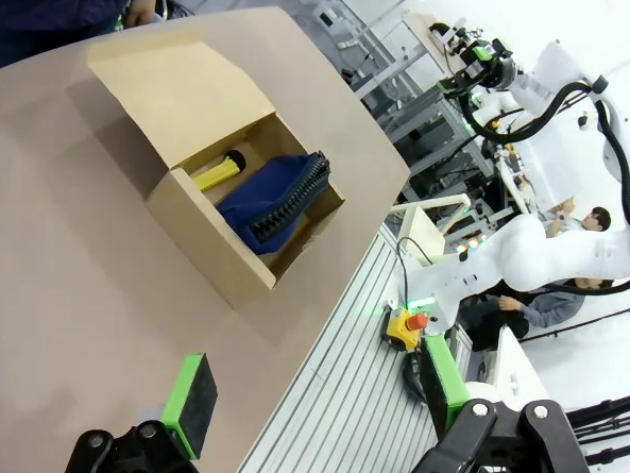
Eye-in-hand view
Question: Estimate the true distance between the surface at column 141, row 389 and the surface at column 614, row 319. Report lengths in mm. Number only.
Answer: 3046

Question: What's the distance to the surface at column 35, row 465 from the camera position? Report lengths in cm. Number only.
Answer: 25.0

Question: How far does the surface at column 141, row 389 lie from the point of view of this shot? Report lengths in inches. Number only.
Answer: 14.4

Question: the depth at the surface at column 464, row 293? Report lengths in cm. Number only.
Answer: 90.2

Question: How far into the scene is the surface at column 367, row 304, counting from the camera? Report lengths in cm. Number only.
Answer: 88.5

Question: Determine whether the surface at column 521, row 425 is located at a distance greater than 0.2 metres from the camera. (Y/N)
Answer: N

